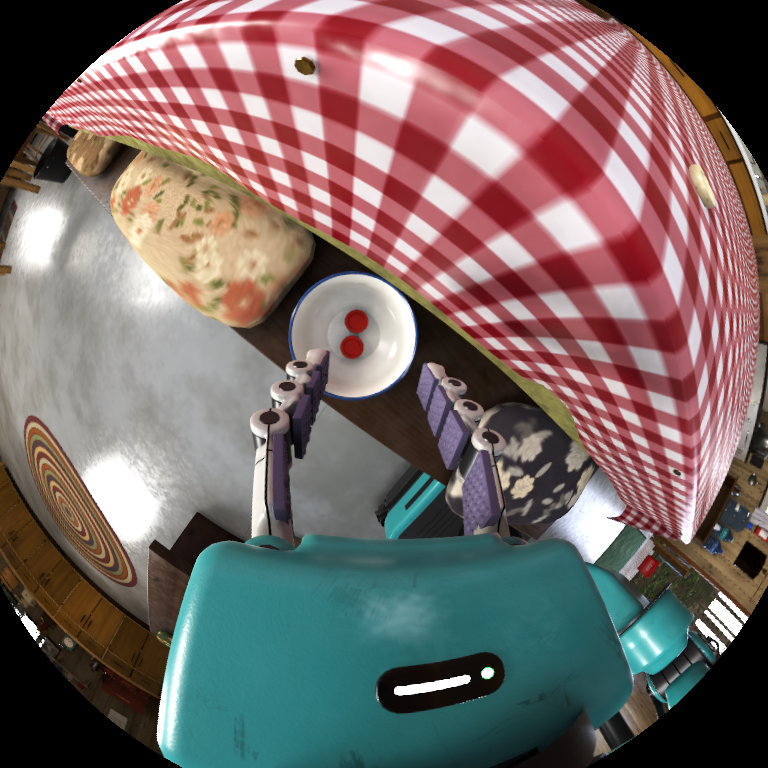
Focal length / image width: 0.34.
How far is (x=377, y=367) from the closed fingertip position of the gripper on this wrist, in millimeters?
193

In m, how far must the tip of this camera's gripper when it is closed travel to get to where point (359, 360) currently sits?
0.201

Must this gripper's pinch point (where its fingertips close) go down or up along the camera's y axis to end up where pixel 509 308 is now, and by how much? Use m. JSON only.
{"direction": "up", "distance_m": 0.051}

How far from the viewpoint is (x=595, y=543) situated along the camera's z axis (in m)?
1.266

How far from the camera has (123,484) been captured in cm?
79.6

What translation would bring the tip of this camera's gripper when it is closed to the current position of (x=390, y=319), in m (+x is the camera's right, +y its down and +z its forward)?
(0.013, -0.084, 0.180)

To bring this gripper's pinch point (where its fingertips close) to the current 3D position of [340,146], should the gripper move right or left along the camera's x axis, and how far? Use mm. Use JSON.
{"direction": "left", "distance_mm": 17}

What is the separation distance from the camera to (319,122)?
7.5cm

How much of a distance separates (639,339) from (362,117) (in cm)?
15.0

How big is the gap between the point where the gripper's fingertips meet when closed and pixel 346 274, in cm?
18.0

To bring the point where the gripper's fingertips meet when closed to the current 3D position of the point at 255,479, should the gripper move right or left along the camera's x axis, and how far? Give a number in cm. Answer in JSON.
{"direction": "left", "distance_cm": 3.6}

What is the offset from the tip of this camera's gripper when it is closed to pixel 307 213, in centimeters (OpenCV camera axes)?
(-6.5, -15.5, 4.6)

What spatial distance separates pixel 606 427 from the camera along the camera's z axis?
191 millimetres

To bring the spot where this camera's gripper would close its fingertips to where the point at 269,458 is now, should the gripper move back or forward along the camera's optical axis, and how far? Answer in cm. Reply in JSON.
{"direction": "back", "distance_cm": 7.7}

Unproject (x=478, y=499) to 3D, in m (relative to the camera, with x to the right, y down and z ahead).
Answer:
(0.032, 0.039, 0.078)

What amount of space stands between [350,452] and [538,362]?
29.58 inches

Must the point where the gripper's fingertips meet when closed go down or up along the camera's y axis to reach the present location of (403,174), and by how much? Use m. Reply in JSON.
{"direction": "up", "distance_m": 0.096}

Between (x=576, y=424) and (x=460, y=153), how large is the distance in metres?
0.335

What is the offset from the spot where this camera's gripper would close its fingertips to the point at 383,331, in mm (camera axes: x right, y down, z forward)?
(4, -70, 189)

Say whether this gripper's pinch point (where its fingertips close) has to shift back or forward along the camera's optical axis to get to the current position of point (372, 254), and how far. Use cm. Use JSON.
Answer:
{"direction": "forward", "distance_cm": 7.1}
